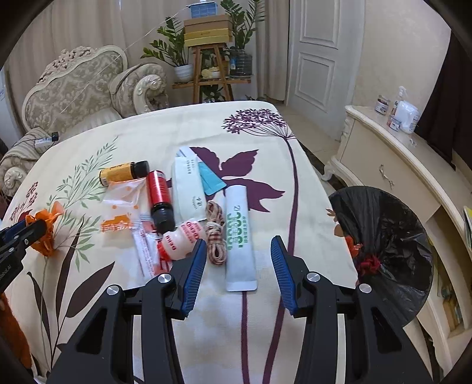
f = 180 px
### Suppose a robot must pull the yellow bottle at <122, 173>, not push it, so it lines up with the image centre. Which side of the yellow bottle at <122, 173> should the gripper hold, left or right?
right

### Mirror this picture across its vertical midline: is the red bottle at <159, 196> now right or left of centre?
right

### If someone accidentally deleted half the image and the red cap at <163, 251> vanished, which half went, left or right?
left

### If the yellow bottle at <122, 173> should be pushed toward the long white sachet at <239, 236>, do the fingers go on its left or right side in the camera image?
left

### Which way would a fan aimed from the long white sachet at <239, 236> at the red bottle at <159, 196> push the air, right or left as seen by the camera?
left

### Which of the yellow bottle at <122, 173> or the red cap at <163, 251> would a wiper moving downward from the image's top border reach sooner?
the yellow bottle

